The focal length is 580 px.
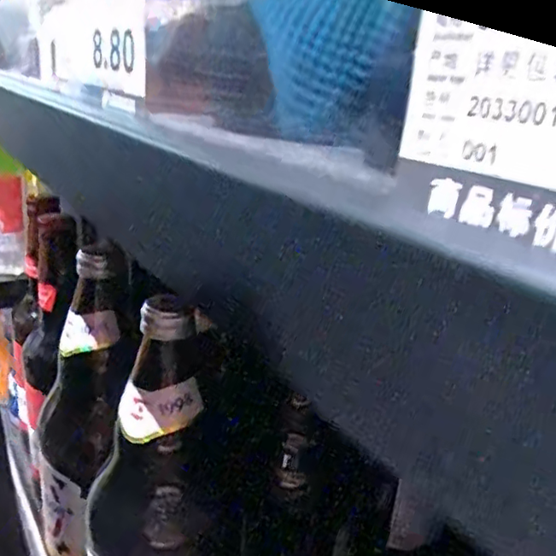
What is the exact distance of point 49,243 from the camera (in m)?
0.449

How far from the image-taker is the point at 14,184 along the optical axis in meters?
0.553

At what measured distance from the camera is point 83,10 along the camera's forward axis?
0.623ft

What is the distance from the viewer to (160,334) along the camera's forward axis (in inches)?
11.70

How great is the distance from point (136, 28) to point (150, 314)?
0.555 ft

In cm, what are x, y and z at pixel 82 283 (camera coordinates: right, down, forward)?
(-12.9, 0.4, 38.4)

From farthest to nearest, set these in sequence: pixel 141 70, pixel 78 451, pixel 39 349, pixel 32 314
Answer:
pixel 32 314 > pixel 39 349 > pixel 78 451 > pixel 141 70

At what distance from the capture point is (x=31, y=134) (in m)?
0.385

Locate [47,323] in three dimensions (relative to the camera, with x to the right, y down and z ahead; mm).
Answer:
(-184, 36, 464)

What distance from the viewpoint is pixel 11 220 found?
56.8 cm

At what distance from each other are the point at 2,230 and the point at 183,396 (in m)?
0.361

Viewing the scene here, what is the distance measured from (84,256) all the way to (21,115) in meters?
0.103

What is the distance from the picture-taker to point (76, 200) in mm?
371

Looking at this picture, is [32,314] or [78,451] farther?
[32,314]

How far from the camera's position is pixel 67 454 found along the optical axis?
1.374 ft

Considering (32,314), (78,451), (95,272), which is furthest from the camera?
(32,314)

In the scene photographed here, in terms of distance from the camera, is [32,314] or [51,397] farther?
[32,314]

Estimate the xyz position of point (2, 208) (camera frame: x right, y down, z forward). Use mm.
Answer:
(-266, -67, 564)

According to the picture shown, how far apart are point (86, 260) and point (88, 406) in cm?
10.6

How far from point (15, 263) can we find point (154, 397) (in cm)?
35.6

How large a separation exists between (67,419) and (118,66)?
12.34 inches

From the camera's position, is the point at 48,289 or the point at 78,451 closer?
the point at 78,451

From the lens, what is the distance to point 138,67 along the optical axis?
15.8 centimetres
